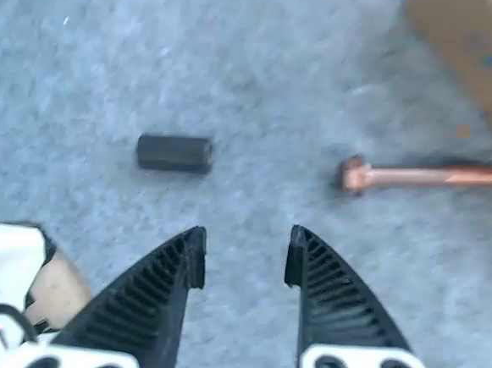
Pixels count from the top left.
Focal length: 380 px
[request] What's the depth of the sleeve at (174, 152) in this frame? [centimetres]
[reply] 17.5
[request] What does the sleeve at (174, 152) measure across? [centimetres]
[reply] 1.7
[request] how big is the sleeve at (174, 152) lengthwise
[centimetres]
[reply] 3.5
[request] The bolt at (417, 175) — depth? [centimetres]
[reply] 17.2
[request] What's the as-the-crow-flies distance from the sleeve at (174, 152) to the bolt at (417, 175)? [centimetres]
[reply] 11.0
